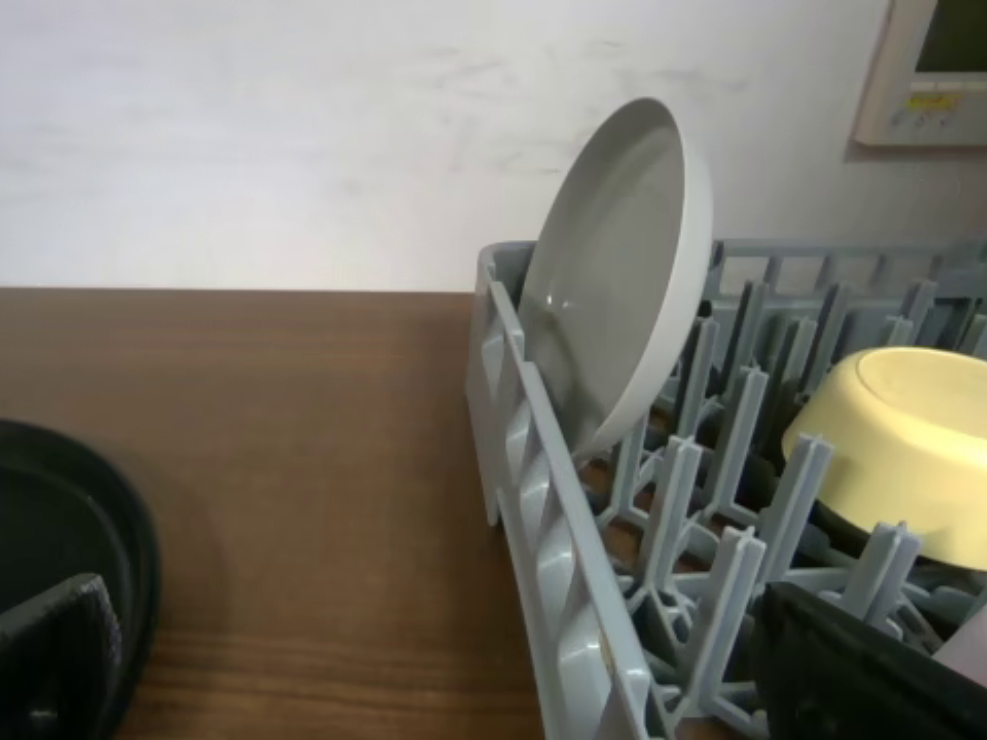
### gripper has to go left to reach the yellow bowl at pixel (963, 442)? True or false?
False

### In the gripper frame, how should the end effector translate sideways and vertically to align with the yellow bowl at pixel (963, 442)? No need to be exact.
21 centimeters right, then 6 centimeters down

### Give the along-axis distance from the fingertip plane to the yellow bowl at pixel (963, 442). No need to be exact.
15 centimeters

